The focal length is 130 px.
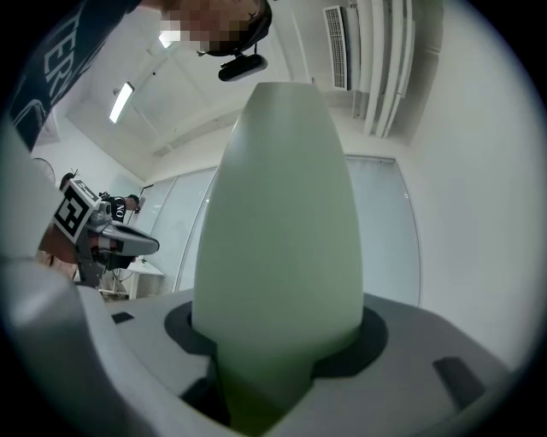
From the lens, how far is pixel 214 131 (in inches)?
91.28

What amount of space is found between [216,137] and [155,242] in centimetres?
268.2

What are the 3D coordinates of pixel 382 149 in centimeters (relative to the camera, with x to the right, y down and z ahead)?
(123.6, -78.4, 111.6)

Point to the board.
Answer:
[279, 213]

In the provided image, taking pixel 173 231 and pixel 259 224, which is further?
pixel 173 231

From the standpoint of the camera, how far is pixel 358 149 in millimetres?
1197

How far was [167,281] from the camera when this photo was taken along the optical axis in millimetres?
1127

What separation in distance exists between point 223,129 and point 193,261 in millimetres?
2524

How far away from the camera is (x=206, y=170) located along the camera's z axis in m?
1.73

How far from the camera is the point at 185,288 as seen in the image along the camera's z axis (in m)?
1.05

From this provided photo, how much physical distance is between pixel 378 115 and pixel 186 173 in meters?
3.06

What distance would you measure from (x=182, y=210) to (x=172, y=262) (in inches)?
27.00

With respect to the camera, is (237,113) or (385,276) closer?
(385,276)

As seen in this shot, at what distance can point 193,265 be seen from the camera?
1.13 metres

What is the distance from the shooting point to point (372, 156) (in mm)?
1106

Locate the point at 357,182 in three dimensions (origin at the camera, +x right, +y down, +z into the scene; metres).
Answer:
(0.775, -0.336, 1.057)

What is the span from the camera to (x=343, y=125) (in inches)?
55.75

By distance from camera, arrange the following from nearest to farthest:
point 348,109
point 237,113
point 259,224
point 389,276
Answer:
point 259,224, point 389,276, point 348,109, point 237,113
